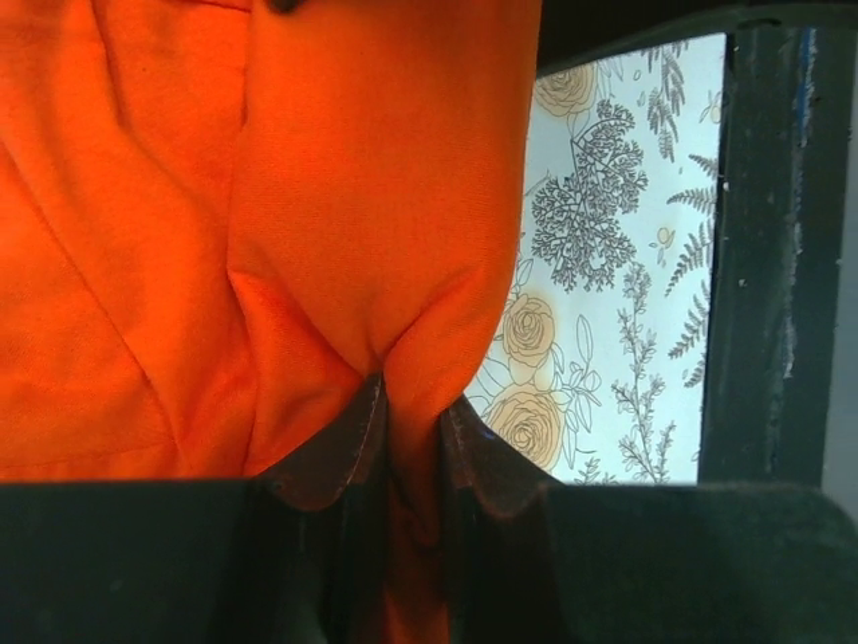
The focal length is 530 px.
Report fingertip-to-fabric at (260,207) range.
64 millimetres
